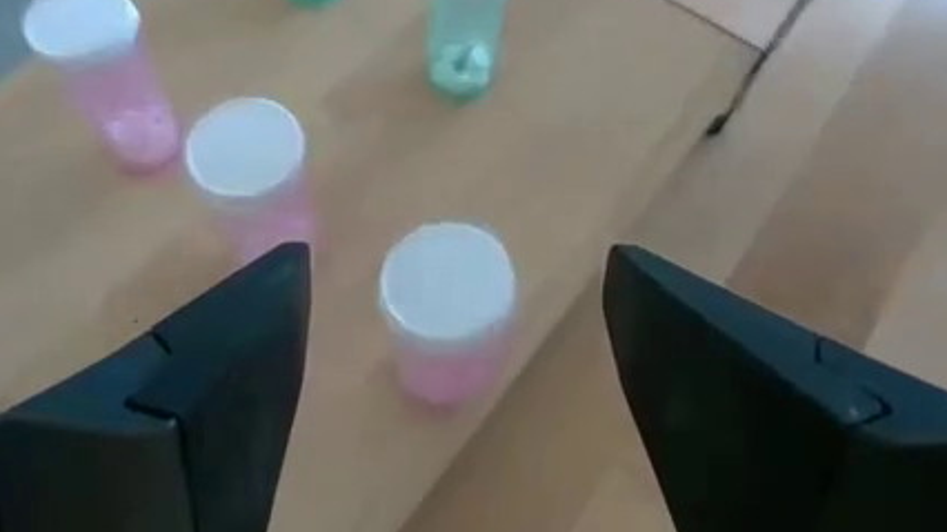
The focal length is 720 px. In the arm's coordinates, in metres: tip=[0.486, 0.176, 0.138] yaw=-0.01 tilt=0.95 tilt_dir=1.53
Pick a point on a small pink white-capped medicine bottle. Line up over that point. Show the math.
Small pink white-capped medicine bottle: at (445, 317)
Where the gripper would land: (441, 356)
Offset right in the image ≈ 0.001 m
Offset up in the image ≈ 0.007 m
Image right, in the arm's axes = (cos(yaw), sin(yaw)) = (cos(-0.01), sin(-0.01)) = (1.000, -0.010)
Image up, in the arm's axes = (-sin(yaw), cos(yaw)) = (0.010, 1.000)
Move = offset right × image right + offset up × image up = 0.001 × (1.000, -0.010) + 0.007 × (0.010, 1.000) = (0.001, 0.007) m
New position = tip + move = (0.486, 0.176) + (0.001, 0.007) = (0.487, 0.183) m
Distance to move = √(0.001² + 0.007²) = 0.007 m
Lined up before the move (within 0.02 m)? 0.007 < 0.02, so yes
